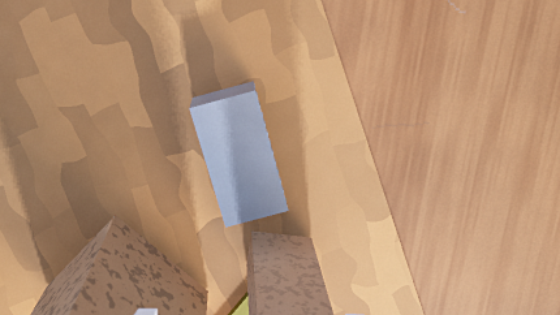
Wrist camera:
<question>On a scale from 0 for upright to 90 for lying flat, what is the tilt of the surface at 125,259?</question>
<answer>Around 0°.</answer>
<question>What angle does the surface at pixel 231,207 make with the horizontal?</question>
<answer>Around 0°.</answer>
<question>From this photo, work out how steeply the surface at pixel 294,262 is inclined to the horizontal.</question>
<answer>Around 90°.</answer>
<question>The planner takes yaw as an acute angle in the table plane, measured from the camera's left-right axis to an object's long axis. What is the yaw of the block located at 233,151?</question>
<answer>Around 76°.</answer>
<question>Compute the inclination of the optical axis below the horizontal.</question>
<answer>Around 71°.</answer>
